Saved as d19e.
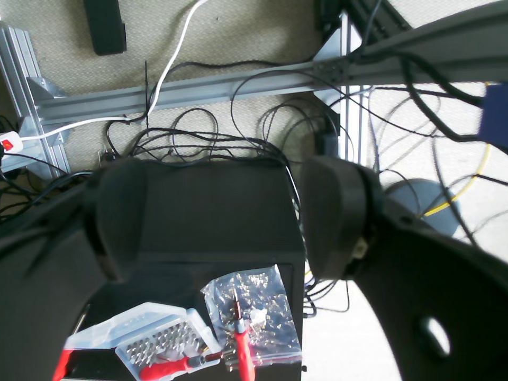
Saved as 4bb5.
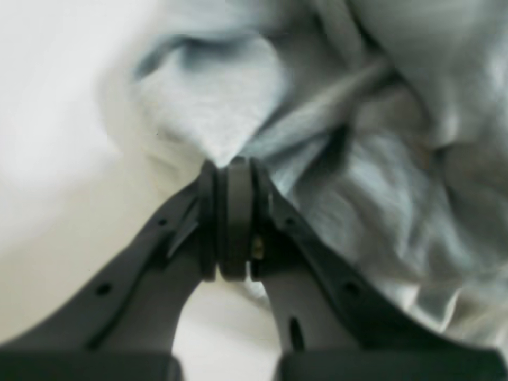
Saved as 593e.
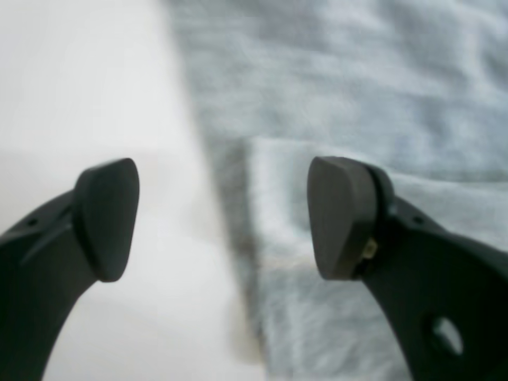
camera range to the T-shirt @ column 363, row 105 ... 17.7 centimetres.
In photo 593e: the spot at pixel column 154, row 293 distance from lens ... 21.1 centimetres.
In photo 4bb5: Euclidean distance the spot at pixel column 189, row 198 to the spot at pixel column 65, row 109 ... 8.9 centimetres.
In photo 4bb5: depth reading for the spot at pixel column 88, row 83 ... 13.4 centimetres.
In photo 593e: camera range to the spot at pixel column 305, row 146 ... 18.4 centimetres.
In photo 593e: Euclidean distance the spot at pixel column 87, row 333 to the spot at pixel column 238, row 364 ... 12.6 centimetres.
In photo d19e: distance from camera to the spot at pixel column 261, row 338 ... 35.5 centimetres.
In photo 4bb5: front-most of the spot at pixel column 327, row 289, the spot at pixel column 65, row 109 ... The spot at pixel column 327, row 289.
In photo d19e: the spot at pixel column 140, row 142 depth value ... 50.2 centimetres.
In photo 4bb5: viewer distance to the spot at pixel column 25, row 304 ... 12.3 centimetres.
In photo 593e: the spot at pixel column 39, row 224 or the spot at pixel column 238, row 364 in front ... The spot at pixel column 39, row 224.
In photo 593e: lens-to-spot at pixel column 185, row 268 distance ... 20.5 centimetres.
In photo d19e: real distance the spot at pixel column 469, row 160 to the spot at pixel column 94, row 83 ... 68.8 centimetres.
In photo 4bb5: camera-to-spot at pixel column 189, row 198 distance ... 9.4 centimetres.
